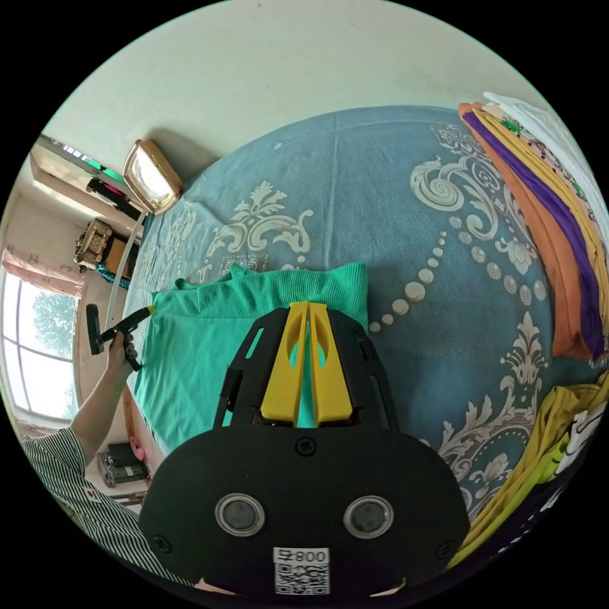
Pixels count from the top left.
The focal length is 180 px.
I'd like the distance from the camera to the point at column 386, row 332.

17 centimetres

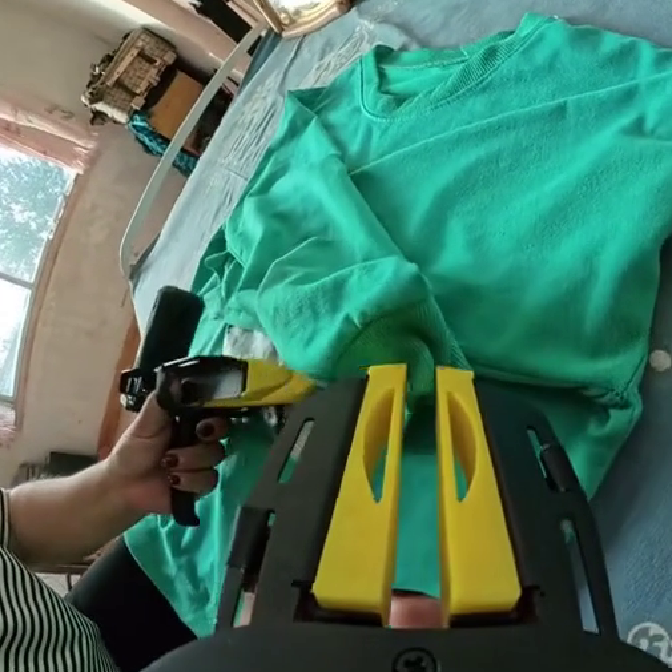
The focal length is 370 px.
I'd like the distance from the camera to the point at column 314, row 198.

41 centimetres

